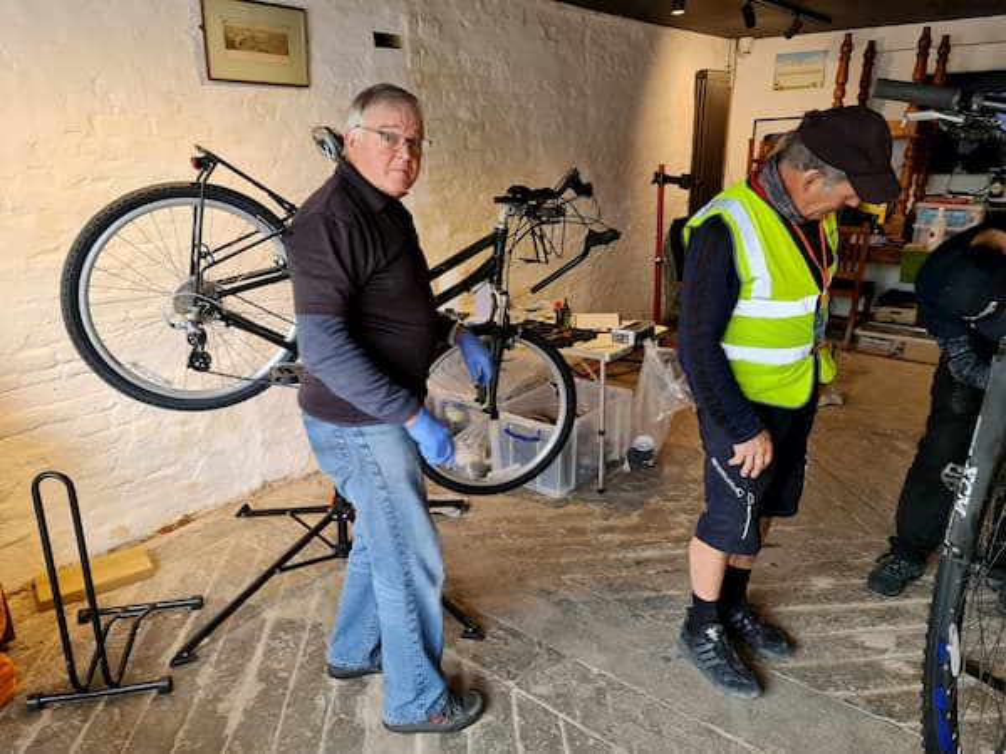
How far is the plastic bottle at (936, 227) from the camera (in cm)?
508.6
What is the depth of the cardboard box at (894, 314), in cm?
546.1
